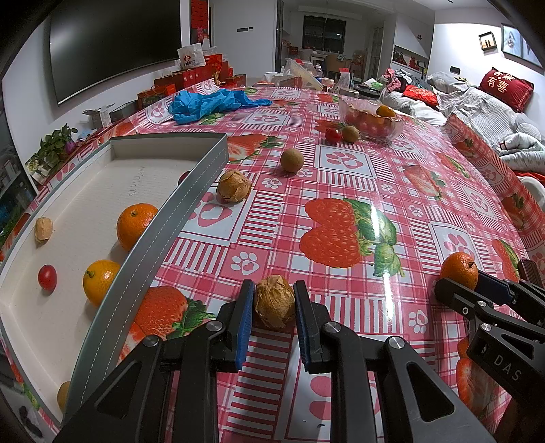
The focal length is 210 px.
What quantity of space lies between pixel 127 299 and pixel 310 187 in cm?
18.3

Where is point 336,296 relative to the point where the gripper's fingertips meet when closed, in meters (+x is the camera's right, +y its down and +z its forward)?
(0.040, 0.006, -0.003)

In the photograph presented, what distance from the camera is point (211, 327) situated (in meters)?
0.08

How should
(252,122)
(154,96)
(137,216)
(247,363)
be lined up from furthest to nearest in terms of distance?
(154,96) > (252,122) > (137,216) > (247,363)

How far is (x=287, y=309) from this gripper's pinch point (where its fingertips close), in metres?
0.03

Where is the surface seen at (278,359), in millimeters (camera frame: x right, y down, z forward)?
(2, 70, 102)

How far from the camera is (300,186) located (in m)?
0.20

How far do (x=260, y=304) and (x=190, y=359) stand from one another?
0.05m

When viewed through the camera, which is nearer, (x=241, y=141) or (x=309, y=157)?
(x=309, y=157)

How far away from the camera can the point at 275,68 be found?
3398mm

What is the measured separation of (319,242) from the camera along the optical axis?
0.16 metres

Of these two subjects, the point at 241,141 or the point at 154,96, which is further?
the point at 154,96

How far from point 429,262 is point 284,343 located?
13.8 centimetres

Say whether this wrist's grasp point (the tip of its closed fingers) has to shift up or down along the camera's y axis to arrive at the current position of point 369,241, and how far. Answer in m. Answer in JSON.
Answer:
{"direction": "up", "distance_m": 0.028}

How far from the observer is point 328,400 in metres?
0.09

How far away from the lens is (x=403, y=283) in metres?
0.13

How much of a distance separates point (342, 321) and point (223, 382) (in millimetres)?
79

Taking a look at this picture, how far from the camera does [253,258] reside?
146 mm

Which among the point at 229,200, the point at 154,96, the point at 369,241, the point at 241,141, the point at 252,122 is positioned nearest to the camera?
the point at 369,241

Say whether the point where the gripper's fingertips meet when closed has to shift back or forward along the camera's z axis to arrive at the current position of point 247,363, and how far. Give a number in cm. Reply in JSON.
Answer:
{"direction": "back", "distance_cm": 3.1}

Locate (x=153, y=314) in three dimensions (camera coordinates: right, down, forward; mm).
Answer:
(-79, 53, 114)

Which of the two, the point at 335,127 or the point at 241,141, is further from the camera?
the point at 335,127

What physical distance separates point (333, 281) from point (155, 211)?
5.30 inches

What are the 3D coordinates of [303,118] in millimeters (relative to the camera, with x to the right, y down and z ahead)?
(54, -213, 346)

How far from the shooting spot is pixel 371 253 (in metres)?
0.15

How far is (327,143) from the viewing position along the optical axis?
277 mm

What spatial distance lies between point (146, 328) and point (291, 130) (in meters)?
0.31
